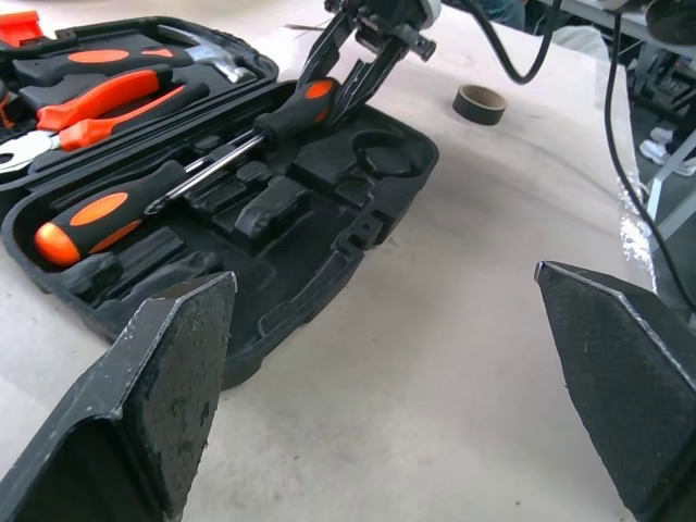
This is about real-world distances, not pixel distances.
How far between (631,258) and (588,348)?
0.929ft

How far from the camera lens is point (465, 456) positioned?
0.598ft

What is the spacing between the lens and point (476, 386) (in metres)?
0.21

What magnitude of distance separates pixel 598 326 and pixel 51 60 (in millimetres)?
340

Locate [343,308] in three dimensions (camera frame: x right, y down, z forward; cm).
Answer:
(-0.3, 2.5, 22.3)

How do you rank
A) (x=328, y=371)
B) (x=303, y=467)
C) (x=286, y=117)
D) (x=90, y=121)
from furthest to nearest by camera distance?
(x=286, y=117)
(x=90, y=121)
(x=328, y=371)
(x=303, y=467)

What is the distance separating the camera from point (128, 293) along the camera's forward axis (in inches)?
7.22

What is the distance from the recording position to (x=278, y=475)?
0.529ft

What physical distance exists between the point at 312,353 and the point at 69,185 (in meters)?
0.14

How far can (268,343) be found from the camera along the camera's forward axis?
169 millimetres

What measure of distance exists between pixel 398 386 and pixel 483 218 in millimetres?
156

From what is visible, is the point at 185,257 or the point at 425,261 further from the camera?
the point at 425,261

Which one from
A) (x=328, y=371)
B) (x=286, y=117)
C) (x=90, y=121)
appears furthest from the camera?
(x=286, y=117)

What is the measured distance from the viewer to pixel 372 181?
278 mm

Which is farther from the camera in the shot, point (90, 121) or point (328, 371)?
point (90, 121)

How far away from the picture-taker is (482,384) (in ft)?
0.68

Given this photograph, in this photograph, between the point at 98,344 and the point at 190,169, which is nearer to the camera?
the point at 98,344

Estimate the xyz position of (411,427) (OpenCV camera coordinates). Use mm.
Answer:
(27, 73, 186)

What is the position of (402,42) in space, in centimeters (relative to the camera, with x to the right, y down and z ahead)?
(3.7, -14.9, 29.2)

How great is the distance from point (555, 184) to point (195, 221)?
29.0cm

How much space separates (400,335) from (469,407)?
0.153ft

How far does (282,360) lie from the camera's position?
0.637ft

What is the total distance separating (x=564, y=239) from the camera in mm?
309
